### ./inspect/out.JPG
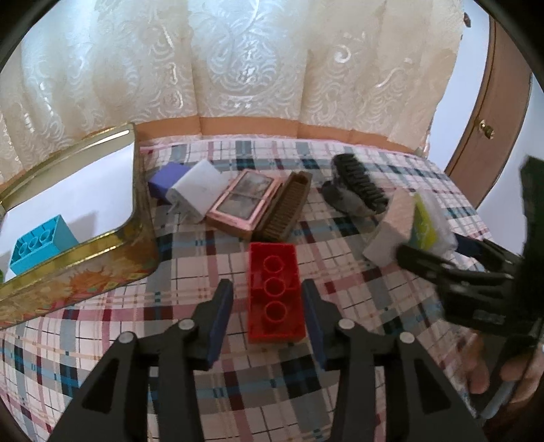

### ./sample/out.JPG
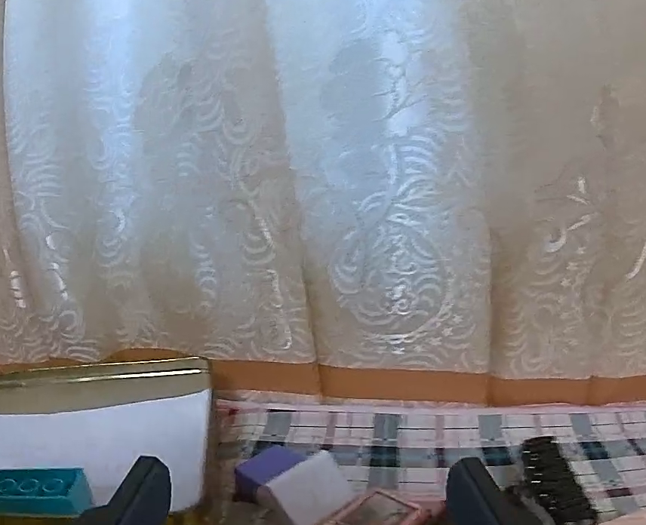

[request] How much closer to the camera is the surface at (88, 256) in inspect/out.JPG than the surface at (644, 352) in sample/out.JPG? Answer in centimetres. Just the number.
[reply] 25.7
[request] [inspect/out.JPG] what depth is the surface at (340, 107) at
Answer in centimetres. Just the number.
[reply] 27.3
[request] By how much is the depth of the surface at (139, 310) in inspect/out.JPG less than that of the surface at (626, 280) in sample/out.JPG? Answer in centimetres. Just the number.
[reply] 22.1
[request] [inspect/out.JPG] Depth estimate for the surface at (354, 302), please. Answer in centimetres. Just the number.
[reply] 14.2
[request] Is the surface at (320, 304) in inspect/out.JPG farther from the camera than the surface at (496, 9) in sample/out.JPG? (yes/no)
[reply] No
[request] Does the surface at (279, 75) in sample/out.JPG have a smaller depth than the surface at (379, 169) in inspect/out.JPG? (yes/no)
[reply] No
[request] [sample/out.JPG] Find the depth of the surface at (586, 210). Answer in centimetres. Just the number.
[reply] 33.1
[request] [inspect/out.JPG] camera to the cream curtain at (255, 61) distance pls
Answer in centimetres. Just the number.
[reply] 19.5
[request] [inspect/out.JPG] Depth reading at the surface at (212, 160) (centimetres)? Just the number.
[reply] 23.5
